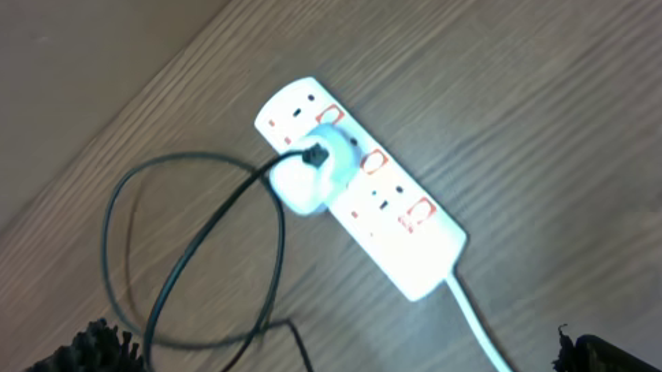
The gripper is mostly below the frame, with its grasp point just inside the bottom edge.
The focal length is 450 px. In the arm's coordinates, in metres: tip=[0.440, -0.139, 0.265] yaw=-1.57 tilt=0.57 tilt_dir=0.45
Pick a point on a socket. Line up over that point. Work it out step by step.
Socket: at (409, 235)
Where the gripper would land: (444, 264)
Offset right in the picture ≈ -0.026 m
Offset up in the picture ≈ 0.021 m
Picture right, in the arm's axes = (cos(yaw), sin(yaw)) = (cos(-1.57), sin(-1.57)) = (0.001, -1.000)
Picture up, in the arm's axes = (-sin(yaw), cos(yaw)) = (1.000, 0.001)
Move = offset right × picture right + offset up × picture up = -0.026 × (0.001, -1.000) + 0.021 × (1.000, 0.001) = (0.021, 0.026) m
Target = tip + move = (0.440, -0.139) + (0.021, 0.026) = (0.461, -0.113) m
Distance to move = √(0.021² + 0.026²) = 0.033 m
Lined up before the move (within 0.02 m)? 0.033 ≥ 0.02, so no
